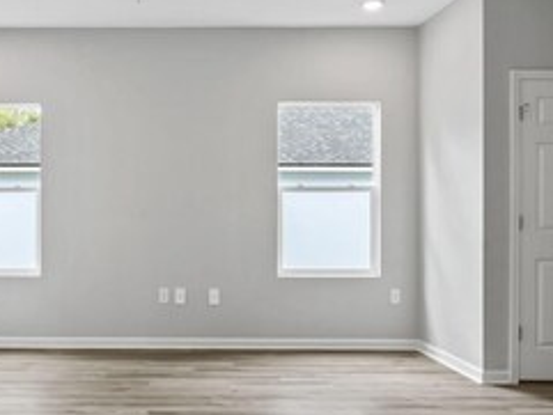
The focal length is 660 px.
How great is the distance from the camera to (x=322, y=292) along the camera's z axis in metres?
6.13

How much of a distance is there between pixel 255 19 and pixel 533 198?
264 centimetres

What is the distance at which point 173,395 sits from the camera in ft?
14.3

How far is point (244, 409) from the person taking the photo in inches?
161

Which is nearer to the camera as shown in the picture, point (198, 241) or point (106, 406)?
point (106, 406)

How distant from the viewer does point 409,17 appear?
6.01 metres

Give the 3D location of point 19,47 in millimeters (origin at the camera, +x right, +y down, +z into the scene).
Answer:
(-2367, -1474, 5795)

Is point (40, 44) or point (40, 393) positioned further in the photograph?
point (40, 44)

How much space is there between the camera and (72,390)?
14.3ft

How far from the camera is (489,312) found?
202 inches

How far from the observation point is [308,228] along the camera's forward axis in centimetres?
620

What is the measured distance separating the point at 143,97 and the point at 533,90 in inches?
123

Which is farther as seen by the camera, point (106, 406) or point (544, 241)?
point (544, 241)

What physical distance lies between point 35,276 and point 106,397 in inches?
78.1

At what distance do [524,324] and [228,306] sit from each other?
7.79 feet

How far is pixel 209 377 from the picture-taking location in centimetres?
490

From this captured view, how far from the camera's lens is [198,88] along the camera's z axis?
19.8ft

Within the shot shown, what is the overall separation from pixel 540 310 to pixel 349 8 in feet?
9.06

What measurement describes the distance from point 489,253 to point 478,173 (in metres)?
0.59

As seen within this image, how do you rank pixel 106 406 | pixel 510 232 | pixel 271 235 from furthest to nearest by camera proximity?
pixel 271 235 > pixel 510 232 > pixel 106 406

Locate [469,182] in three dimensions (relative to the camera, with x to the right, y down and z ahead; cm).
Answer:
(141, -19, 536)

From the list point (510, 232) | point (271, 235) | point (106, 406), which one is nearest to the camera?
point (106, 406)

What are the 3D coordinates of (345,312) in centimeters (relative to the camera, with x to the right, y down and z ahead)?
(58, 96, 615)
